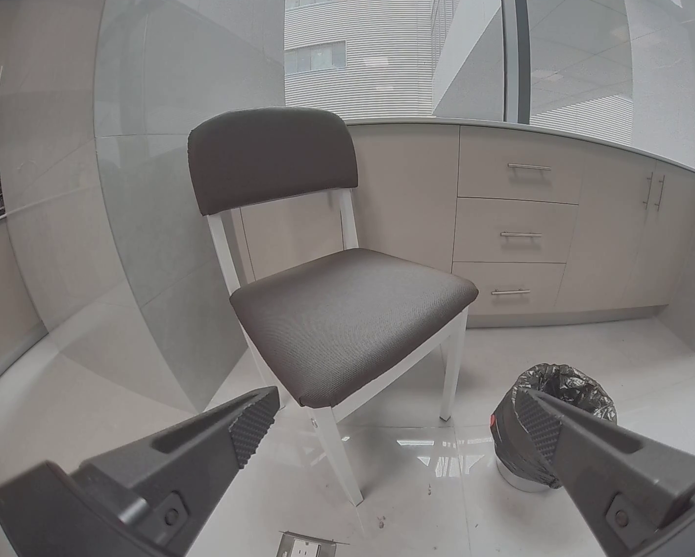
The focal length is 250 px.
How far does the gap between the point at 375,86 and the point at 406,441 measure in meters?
1.510

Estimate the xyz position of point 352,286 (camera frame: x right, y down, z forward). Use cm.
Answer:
(0.9, 1.6, 47.5)

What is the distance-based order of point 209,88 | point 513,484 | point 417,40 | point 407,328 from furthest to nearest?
point 417,40 → point 209,88 → point 513,484 → point 407,328

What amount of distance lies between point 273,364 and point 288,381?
4.1 cm

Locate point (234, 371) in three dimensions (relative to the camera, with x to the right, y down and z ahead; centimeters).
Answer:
(-43.0, 34.6, 90.5)

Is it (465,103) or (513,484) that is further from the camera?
(465,103)

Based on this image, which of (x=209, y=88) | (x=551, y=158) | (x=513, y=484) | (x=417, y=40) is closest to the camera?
(x=513, y=484)

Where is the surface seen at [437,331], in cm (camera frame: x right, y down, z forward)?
(13.6, 8.4, 37.0)

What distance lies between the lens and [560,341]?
81.3 cm

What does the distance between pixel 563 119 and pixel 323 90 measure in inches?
48.88

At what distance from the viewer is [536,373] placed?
0.446m

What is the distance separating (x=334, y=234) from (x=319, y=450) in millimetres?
663

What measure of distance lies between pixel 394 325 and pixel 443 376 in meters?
0.566

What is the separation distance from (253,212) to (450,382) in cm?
82.9

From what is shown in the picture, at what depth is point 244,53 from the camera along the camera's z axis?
77.3 centimetres

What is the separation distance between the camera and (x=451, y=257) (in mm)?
816

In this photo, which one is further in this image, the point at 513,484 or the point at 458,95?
the point at 458,95

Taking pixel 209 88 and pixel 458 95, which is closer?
pixel 209 88

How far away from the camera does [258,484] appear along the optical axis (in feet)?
1.745

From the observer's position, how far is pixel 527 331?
2.974 ft

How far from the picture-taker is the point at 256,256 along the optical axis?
95.8 cm

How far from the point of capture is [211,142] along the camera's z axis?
42.2 cm

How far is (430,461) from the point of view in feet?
1.778
